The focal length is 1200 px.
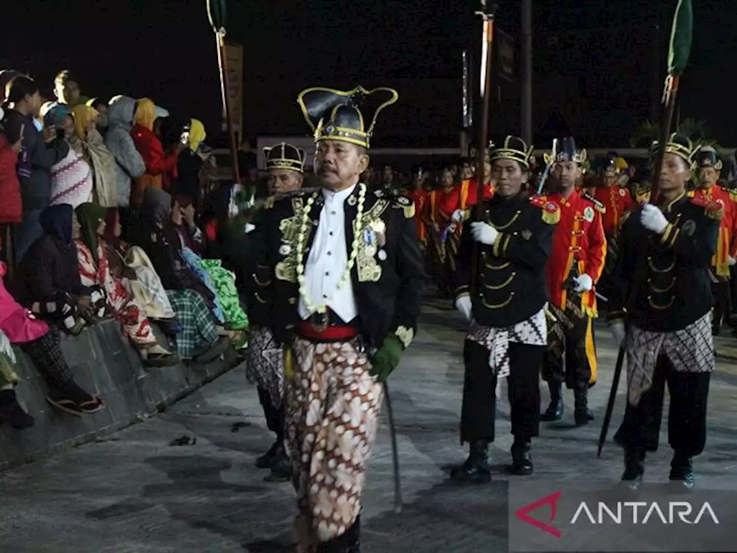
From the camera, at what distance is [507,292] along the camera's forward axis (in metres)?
7.47

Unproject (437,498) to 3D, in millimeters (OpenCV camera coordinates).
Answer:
(410, 1320, 7105)

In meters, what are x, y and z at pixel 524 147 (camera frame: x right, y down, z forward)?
(0.99, -0.81, 7.56)

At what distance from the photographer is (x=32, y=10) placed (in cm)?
2494

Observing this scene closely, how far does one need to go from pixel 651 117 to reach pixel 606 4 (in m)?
4.32

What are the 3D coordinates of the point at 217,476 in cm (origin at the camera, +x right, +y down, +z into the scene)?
(-98, 129, 772)

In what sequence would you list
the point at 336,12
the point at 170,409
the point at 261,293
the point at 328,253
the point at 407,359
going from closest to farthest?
the point at 328,253
the point at 261,293
the point at 170,409
the point at 407,359
the point at 336,12

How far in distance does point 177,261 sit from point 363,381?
5618 mm

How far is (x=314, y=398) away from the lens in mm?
5339

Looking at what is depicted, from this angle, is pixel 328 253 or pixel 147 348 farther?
pixel 147 348

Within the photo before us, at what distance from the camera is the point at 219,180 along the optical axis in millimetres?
14091

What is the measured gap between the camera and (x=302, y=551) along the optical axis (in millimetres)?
5387

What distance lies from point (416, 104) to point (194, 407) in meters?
22.4

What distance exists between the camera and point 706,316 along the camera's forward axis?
679cm

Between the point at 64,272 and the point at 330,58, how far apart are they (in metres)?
23.9

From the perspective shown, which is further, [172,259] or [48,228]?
[172,259]

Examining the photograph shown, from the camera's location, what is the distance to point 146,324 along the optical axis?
9756mm

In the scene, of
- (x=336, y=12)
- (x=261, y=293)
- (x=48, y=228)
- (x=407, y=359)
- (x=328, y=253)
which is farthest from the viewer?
(x=336, y=12)

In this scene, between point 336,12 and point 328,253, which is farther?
point 336,12

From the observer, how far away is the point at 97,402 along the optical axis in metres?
8.65

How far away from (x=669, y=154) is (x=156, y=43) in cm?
2338

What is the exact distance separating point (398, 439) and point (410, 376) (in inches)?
114

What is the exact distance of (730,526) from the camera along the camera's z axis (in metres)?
2.60
